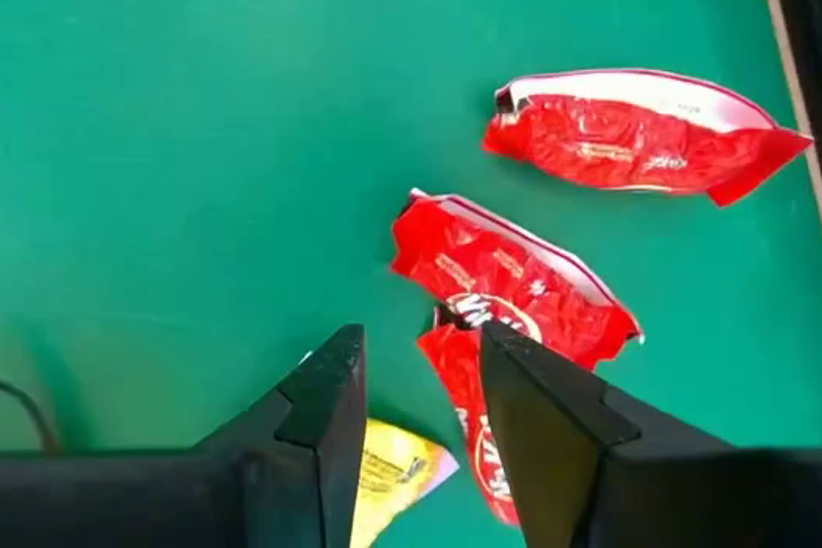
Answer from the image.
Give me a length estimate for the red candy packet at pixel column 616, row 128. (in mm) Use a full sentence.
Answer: Along its longest axis, the red candy packet at pixel column 616, row 128 measures 86 millimetres.
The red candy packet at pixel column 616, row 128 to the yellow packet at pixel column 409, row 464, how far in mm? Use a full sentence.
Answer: The distance of the red candy packet at pixel column 616, row 128 from the yellow packet at pixel column 409, row 464 is about 127 millimetres.
